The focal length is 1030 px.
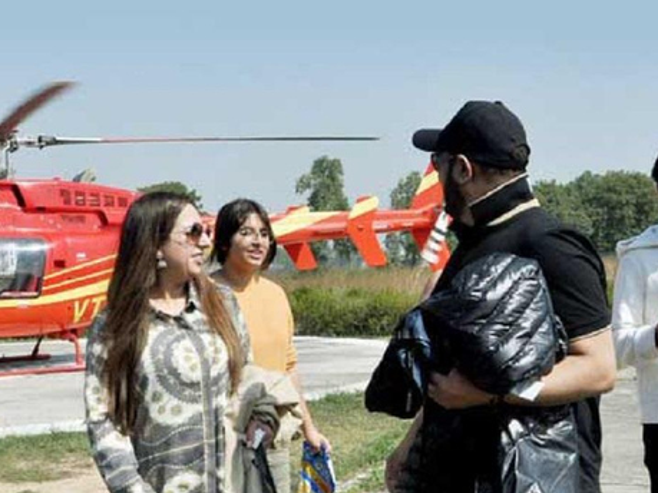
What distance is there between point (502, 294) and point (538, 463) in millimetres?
407

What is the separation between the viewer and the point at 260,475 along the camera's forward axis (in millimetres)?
3283

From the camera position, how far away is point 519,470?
7.66 ft

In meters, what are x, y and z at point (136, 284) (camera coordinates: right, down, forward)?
(-0.60, 0.12, 3.24)

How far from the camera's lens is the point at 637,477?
7171 mm

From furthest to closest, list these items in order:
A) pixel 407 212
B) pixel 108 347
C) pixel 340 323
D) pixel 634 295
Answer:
pixel 340 323
pixel 407 212
pixel 634 295
pixel 108 347

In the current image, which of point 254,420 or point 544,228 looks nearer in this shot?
point 544,228

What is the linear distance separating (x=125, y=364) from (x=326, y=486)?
84 centimetres

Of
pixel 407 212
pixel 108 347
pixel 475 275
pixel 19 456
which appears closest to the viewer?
pixel 475 275

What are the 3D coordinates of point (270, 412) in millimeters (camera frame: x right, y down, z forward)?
(-191, 539, 3341)

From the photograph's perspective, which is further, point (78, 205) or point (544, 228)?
point (78, 205)

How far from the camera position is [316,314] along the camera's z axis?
72.6 ft

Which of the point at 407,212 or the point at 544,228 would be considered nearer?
the point at 544,228

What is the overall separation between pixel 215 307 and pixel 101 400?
503 mm

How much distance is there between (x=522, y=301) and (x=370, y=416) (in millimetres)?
7687

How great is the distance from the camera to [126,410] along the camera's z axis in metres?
3.19

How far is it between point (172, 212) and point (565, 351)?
1.43 m

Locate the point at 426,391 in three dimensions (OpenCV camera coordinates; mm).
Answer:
(226, 338, 2390)

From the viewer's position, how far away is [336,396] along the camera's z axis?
439 inches

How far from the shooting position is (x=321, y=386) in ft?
40.2

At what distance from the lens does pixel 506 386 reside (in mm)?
2271

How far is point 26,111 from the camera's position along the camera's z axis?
12914mm

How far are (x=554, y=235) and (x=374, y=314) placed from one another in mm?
19036
